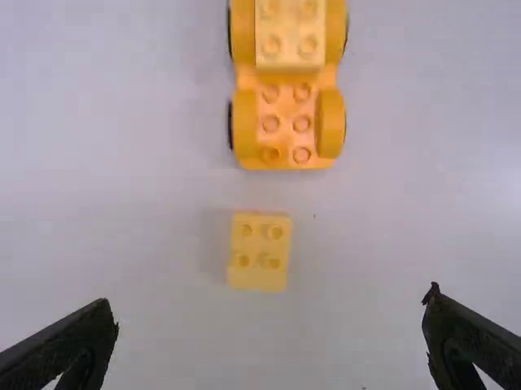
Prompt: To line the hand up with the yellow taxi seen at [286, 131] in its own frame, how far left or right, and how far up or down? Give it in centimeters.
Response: 1.0 to the right, 3.0 up

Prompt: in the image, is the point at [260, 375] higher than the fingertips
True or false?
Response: False

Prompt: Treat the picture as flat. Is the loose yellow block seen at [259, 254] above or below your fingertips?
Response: Above

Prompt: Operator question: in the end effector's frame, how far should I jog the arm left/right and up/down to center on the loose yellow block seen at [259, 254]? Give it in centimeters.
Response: 0.5 to the left, 3.5 down

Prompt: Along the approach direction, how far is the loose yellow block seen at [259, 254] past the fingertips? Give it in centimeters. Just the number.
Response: 7.7

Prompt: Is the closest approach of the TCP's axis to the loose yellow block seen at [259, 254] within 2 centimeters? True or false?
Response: False

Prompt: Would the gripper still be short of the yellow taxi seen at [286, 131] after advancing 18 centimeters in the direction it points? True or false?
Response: False

